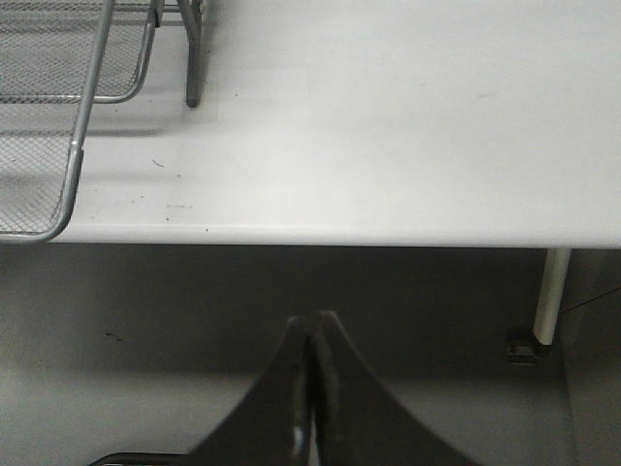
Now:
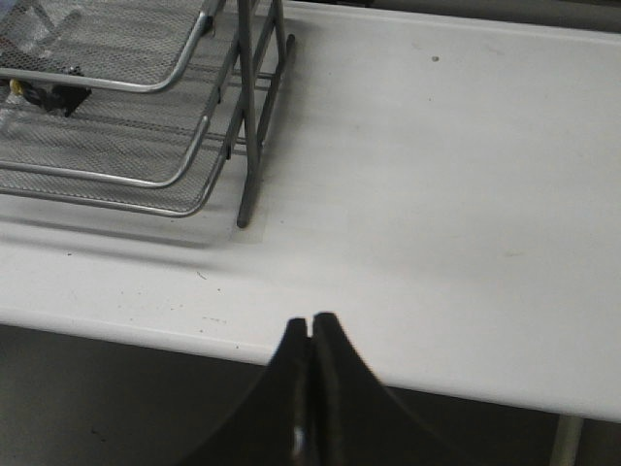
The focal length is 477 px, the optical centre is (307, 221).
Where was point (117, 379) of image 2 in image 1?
[121, 284]
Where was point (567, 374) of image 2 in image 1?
[544, 208]
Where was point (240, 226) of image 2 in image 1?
[190, 106]
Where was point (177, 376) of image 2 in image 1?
[177, 273]
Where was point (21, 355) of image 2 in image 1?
[22, 276]
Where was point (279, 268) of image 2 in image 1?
[240, 145]
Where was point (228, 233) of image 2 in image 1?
[179, 115]
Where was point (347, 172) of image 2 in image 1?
[301, 28]
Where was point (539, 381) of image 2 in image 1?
[516, 219]
